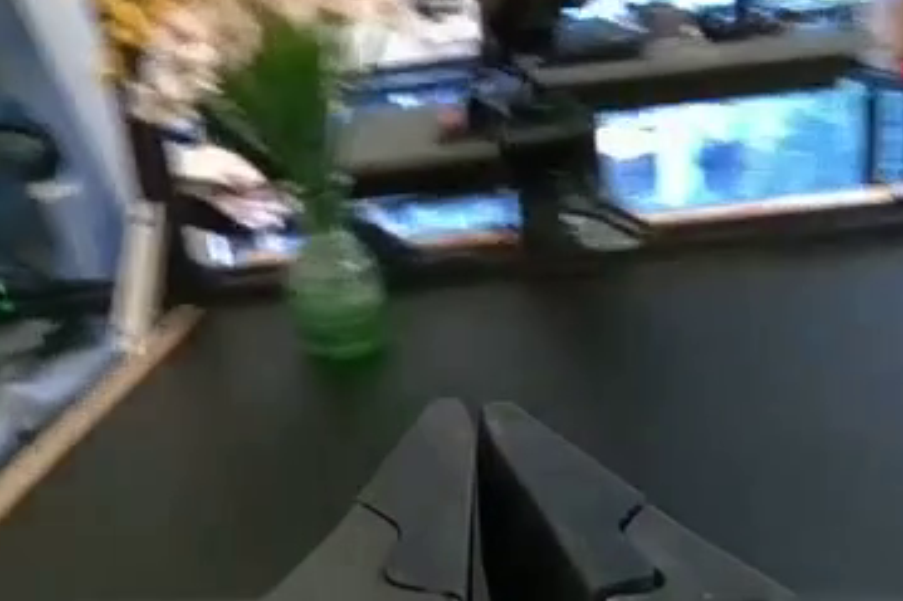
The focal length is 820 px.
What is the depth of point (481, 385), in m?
0.551
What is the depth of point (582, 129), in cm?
72.2
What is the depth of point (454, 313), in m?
0.691
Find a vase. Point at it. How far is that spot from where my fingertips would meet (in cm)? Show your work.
Where the fingertips would meet: at (492, 433), depth ~ 10.9 cm
Vase: at (333, 272), depth ~ 61.0 cm
Ahead = object depth - fingertip depth = 61.0 - 10.9 = 50.1 cm
Right of the fingertips ~ -7.0 cm
Down from the fingertips ~ -3.4 cm
Distance = sqrt(ahead**2 + right**2 + down**2) = sqrt(50.1**2 + (-7.0)**2 + (-3.4)**2) = 50.7 cm
